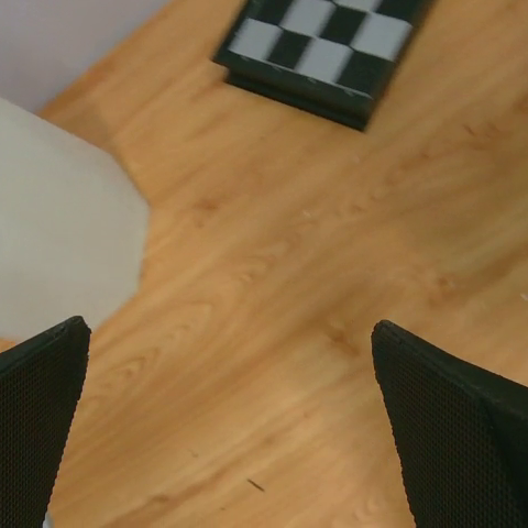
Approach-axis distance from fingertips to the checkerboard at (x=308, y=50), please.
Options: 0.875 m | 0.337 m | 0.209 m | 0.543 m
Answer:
0.337 m
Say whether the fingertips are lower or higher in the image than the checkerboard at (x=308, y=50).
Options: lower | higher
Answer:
lower
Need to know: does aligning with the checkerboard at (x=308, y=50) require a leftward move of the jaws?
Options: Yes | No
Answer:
No
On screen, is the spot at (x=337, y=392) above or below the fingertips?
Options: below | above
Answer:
below
